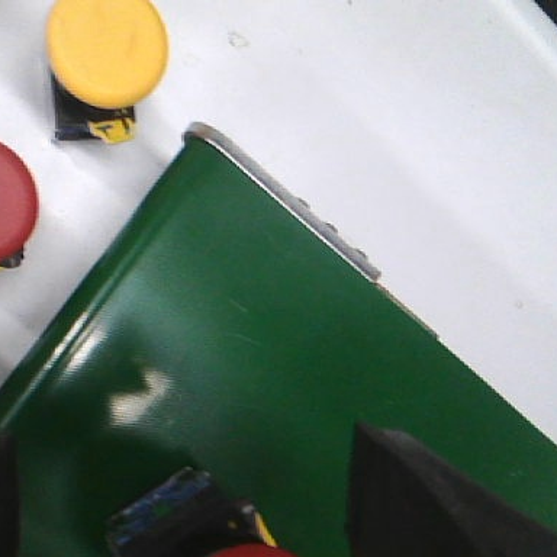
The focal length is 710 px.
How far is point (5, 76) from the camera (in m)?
0.282
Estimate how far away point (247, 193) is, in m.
0.234
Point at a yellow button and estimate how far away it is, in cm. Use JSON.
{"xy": [105, 44], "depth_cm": 22.0}
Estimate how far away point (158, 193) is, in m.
0.234
